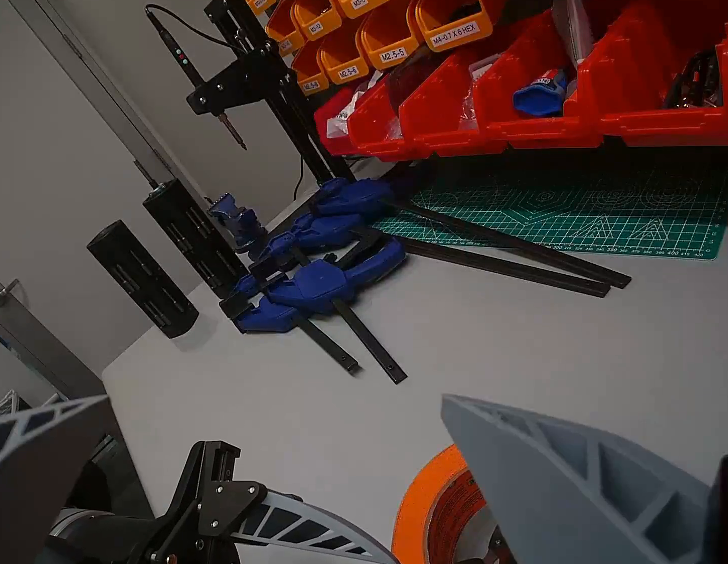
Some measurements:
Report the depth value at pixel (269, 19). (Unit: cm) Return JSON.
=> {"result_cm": 73.3}
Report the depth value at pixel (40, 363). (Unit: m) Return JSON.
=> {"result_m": 1.999}
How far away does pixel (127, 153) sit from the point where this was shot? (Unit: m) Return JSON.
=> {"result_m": 2.110}
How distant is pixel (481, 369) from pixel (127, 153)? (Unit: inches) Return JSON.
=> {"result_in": 85.8}
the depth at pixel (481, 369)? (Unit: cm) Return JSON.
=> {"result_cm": 40.4}
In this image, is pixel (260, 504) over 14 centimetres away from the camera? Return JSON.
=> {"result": true}
